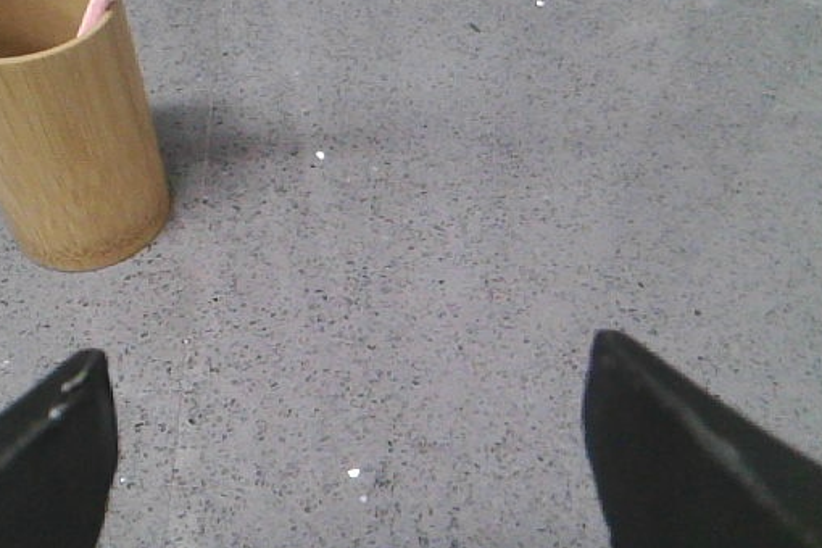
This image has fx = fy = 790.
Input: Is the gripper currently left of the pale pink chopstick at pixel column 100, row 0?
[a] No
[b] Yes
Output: [a]
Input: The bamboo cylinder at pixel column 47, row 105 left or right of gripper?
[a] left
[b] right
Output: [a]
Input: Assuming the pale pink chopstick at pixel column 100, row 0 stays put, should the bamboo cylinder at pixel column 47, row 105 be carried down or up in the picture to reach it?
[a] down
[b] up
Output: [b]
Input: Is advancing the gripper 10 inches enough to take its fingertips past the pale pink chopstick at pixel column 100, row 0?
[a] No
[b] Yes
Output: [b]
